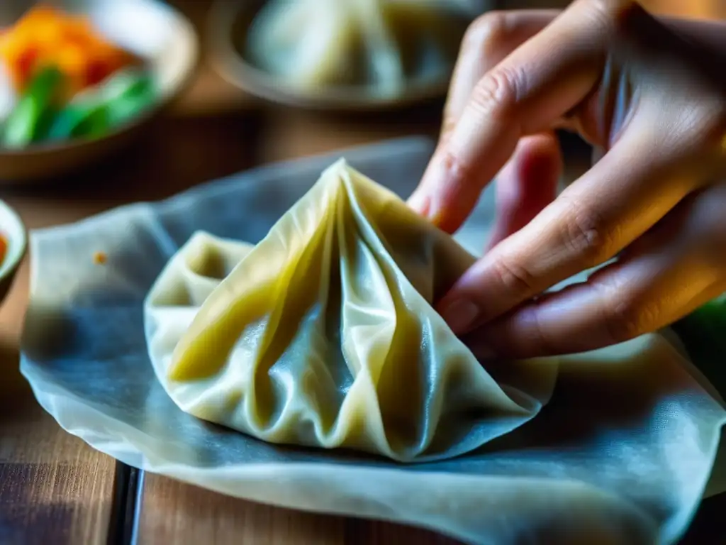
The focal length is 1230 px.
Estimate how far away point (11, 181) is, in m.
0.425
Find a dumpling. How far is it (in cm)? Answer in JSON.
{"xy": [334, 331], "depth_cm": 33.6}
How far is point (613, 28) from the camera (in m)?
0.328
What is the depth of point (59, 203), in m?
0.427
